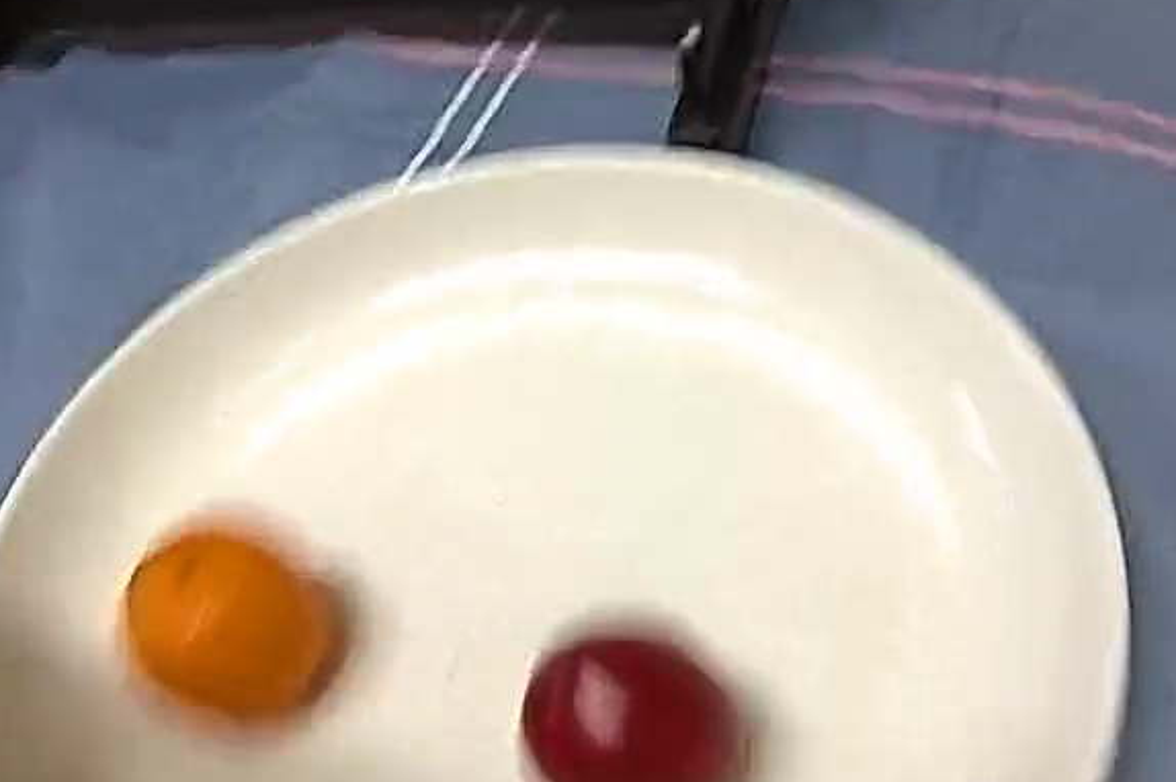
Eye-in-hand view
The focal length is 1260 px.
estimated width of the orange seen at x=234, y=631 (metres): 0.048
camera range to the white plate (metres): 0.309
